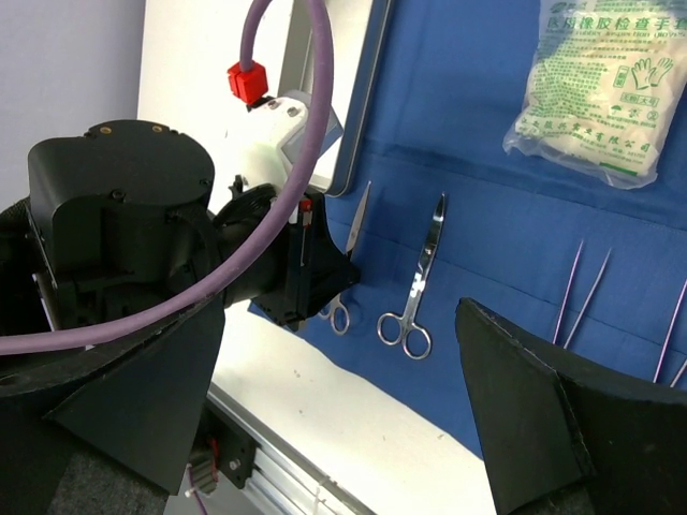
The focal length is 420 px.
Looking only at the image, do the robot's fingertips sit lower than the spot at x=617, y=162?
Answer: yes
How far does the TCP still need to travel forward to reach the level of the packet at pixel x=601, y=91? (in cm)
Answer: 13.7 centimetres
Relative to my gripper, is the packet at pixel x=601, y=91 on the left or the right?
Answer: right
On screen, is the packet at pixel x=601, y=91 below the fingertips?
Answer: no
